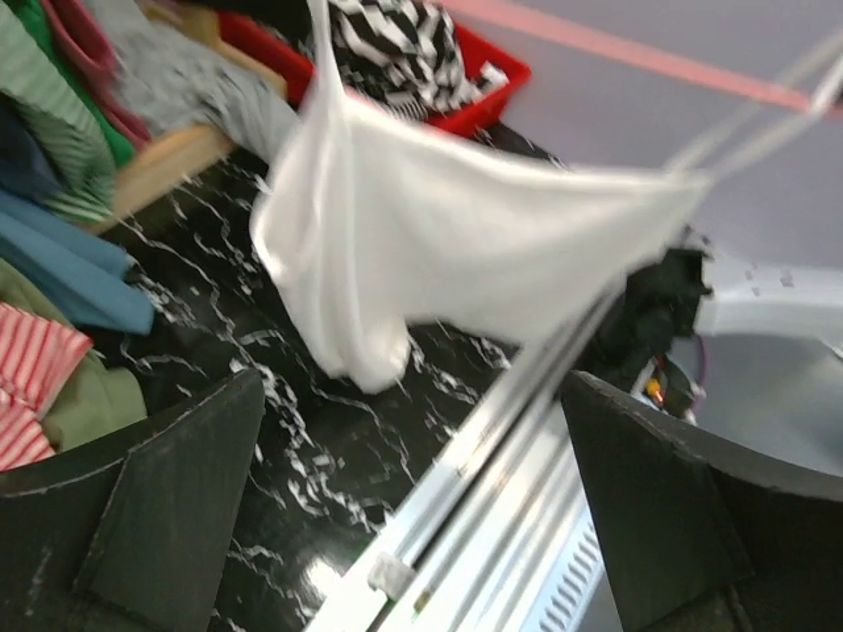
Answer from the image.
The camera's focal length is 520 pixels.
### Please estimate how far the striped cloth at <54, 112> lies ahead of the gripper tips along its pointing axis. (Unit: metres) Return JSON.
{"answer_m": 0.247}

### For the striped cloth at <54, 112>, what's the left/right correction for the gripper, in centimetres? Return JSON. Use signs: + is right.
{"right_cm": -25.0}

